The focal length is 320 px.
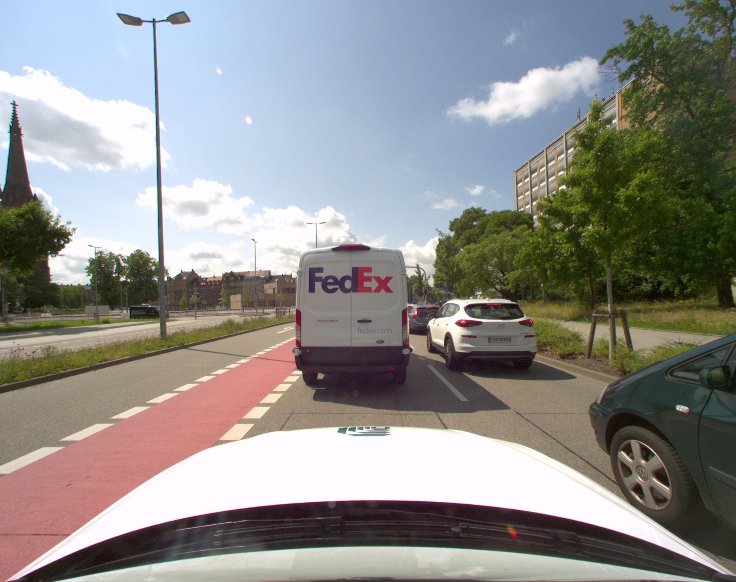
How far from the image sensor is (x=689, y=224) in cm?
1568

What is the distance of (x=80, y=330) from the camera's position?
70.9ft

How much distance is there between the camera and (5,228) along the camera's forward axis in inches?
896

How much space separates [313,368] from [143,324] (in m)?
29.3

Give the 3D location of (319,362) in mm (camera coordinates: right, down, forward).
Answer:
(-819, 1185, 5317)

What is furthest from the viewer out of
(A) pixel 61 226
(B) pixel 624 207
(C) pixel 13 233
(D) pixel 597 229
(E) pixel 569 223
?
(A) pixel 61 226

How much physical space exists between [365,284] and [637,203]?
217 inches

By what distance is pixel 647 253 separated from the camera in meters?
18.5

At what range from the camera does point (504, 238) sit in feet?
102

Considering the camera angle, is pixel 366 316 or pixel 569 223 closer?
pixel 366 316

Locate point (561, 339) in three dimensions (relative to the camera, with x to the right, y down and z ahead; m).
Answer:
(5.58, 1.39, 9.43)

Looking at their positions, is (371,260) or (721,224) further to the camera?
(721,224)

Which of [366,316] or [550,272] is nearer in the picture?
[366,316]

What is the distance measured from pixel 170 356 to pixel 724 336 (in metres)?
11.1

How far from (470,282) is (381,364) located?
28691 millimetres

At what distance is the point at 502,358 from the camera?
7094 mm

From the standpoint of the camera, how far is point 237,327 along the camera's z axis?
17.6 meters

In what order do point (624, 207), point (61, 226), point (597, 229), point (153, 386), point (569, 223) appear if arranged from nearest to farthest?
point (153, 386)
point (624, 207)
point (569, 223)
point (597, 229)
point (61, 226)

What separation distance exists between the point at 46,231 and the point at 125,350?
80.4 feet

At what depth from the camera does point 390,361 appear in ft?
17.6

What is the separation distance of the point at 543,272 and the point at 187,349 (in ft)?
62.2

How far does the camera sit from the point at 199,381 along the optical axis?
638cm

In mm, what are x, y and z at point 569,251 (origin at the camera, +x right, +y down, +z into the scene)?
(4758, -898, 7833)
